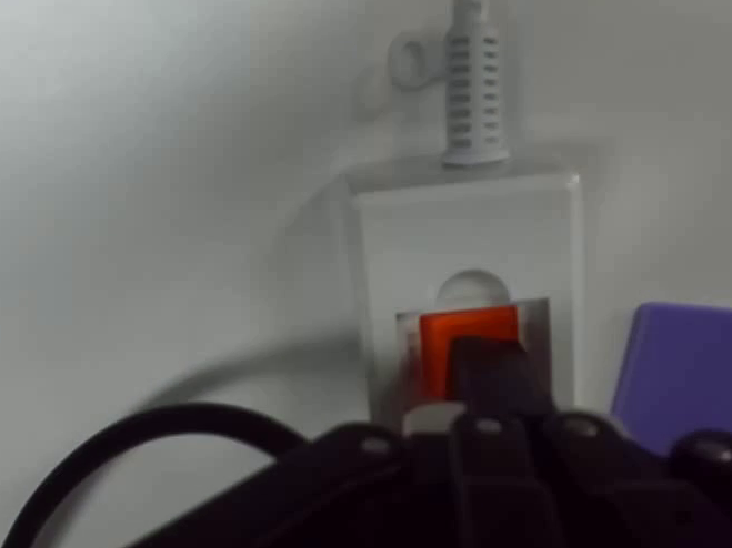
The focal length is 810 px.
By how much does the camera's distance to point (298, 317) exceed its distance to point (231, 497)?
11.4 cm

Find which of point (432, 446) and point (613, 332) lies farther from the camera.
Point (613, 332)

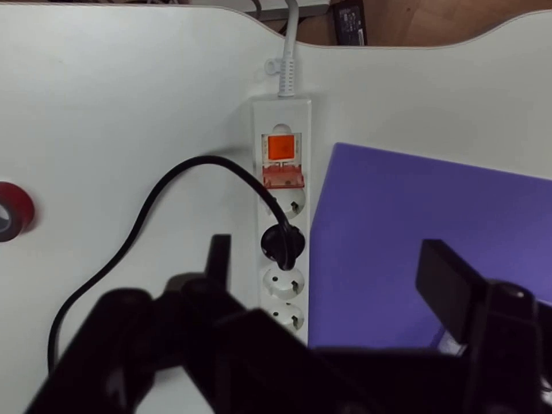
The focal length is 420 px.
By how much does the camera's distance to point (407, 309) exceed its distance to point (539, 73)?
8.7 cm

Find which of the long white power strip located at (282, 112) and point (15, 285) lies farther from the camera.
Point (15, 285)

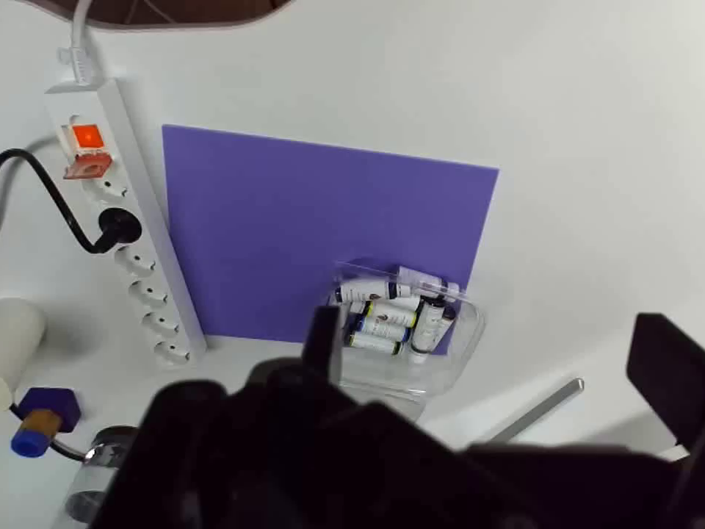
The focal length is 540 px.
By how much does the camera's distance to point (531, 377) exceed its distance to point (270, 230)?
13.2 cm

Find which of the purple mat located at (311, 213) and point (131, 362) lies farther from the camera.
Point (131, 362)

